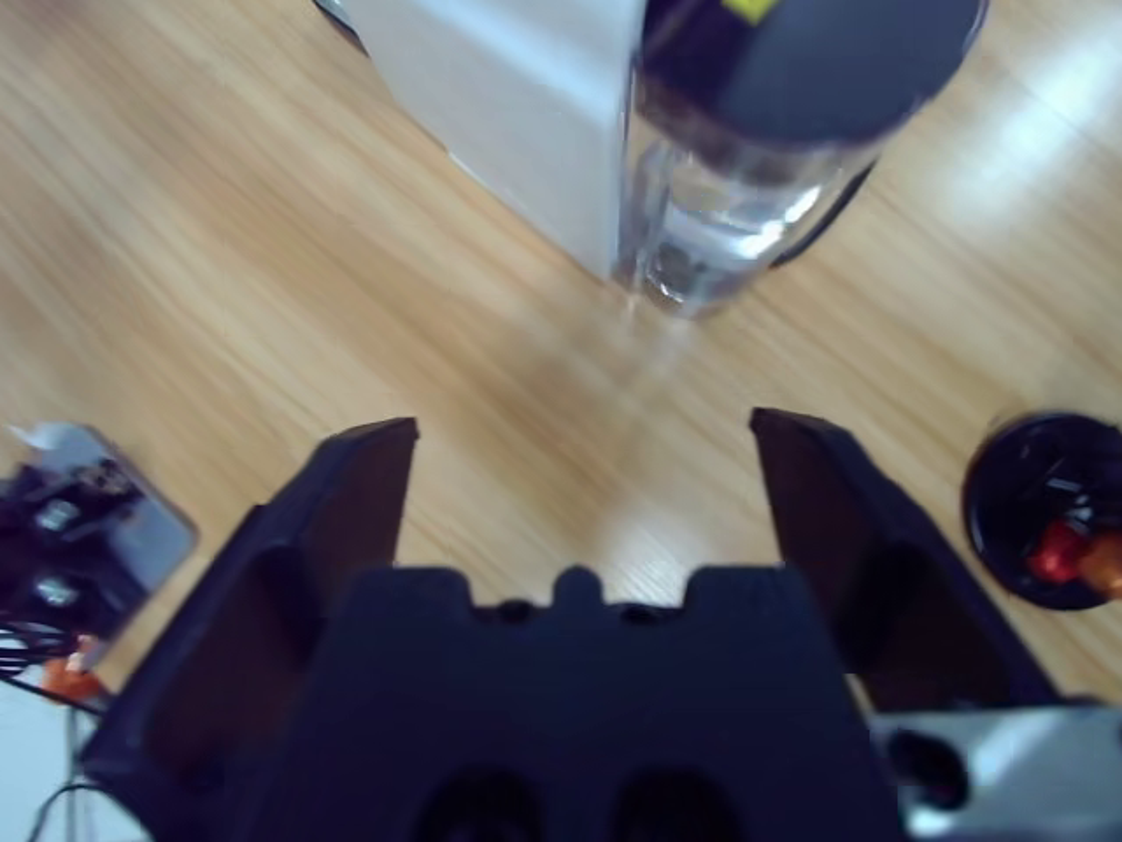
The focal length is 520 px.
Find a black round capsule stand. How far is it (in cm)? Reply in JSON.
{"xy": [1047, 509], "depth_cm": 27.7}
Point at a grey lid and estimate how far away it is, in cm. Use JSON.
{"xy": [770, 142], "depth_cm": 13.8}
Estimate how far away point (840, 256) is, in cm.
30.1
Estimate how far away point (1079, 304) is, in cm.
29.3
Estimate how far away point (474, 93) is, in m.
0.22
